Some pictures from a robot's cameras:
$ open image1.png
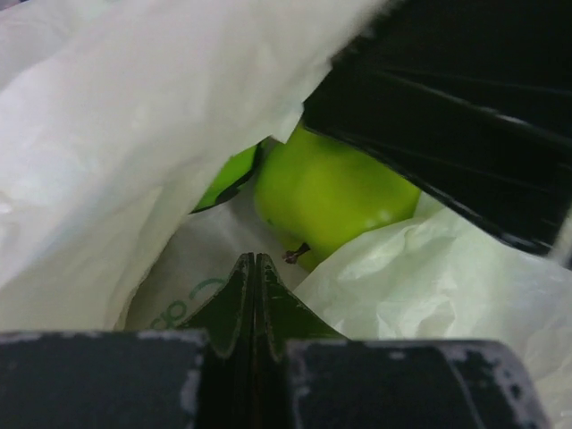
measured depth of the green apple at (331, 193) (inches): 5.5
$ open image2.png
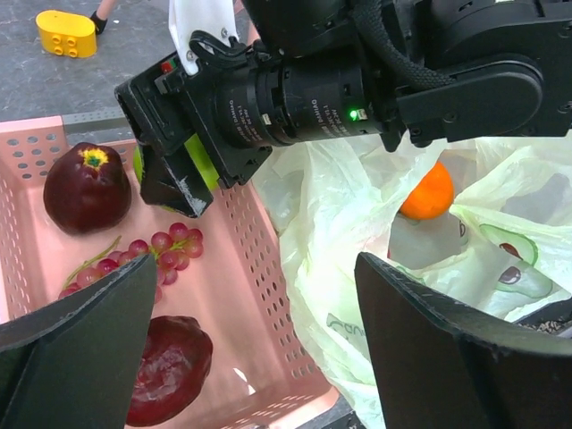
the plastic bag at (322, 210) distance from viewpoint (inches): 11.0
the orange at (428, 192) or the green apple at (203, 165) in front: green apple
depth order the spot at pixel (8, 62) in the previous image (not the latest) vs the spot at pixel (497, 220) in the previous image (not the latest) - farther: spot at pixel (8, 62) in the previous image (not the latest)
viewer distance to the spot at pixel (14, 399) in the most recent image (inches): 2.4
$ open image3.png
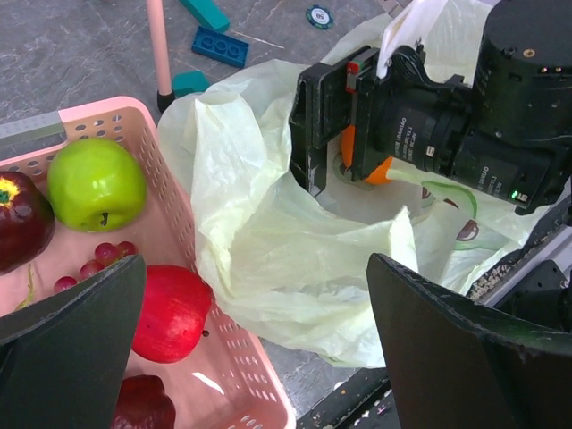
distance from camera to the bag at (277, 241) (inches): 9.7
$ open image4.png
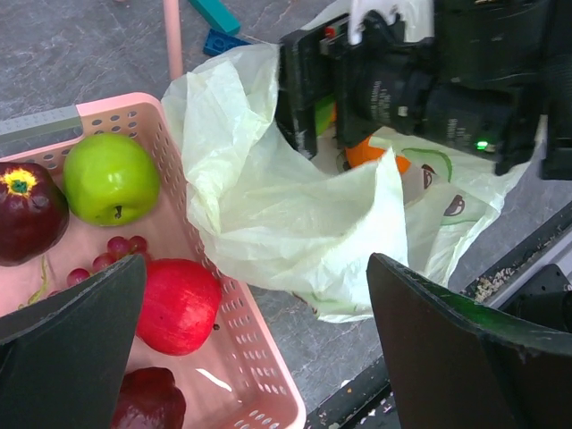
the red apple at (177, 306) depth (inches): 11.0
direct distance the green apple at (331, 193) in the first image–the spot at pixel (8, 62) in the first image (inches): 6.9
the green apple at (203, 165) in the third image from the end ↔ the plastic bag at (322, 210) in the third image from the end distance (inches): 3.6
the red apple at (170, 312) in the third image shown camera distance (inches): 10.9
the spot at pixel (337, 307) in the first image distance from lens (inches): 5.8
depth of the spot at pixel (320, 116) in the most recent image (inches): 11.3
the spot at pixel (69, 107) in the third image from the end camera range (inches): 16.6
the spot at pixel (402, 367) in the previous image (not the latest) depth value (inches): 4.5
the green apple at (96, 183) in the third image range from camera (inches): 11.2
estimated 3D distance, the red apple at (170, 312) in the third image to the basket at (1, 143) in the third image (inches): 6.9
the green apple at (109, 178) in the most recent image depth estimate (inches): 11.4
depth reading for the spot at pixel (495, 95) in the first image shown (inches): 3.0
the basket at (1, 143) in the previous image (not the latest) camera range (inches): 10.5
